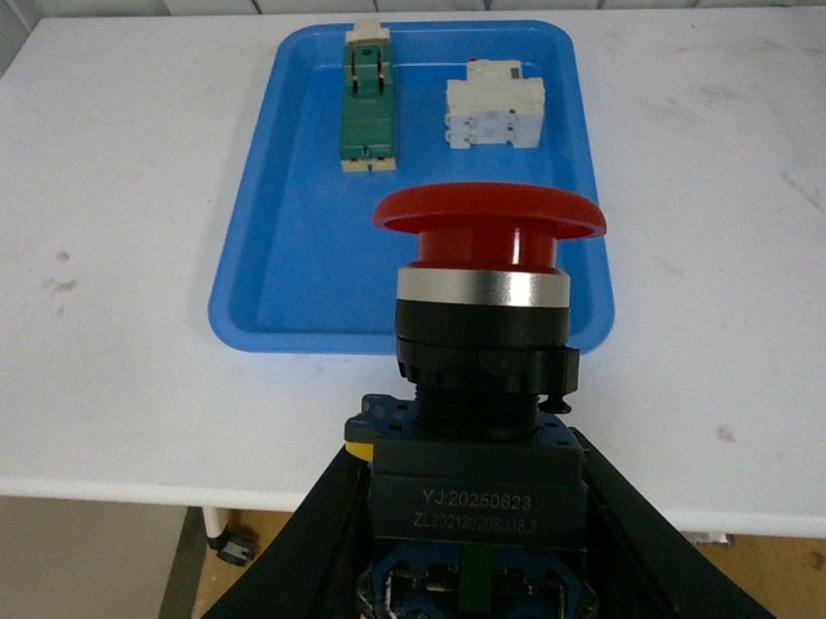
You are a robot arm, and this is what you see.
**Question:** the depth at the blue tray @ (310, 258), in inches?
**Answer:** about 15.6in

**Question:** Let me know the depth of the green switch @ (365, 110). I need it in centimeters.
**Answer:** about 42.8cm

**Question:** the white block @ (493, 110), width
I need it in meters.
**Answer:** about 0.077m

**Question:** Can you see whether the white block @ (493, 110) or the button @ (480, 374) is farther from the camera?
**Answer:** the white block

